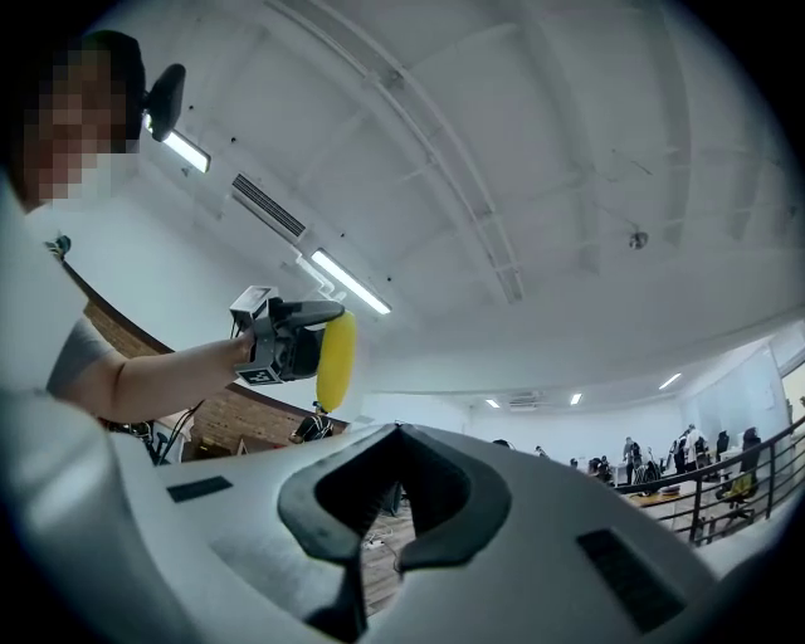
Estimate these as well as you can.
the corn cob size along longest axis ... 15.7 cm
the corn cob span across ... 5.0 cm
